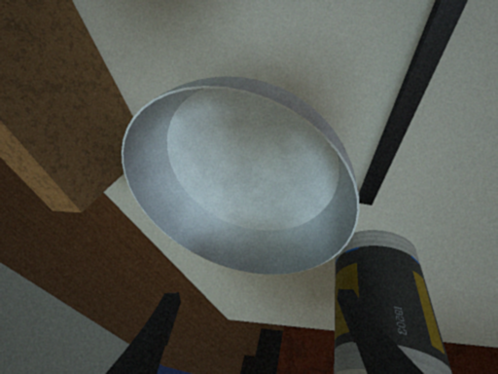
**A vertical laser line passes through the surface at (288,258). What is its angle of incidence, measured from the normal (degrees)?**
Roughly 83 deg

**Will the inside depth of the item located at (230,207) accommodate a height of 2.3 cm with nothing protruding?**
Yep

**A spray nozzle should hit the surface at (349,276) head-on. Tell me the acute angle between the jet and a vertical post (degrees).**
Roughly 90 deg

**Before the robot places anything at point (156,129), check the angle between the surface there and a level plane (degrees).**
Roughly 71 deg

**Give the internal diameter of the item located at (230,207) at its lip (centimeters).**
Roughly 14.7 cm

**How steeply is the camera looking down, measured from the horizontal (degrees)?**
Roughly 47 deg

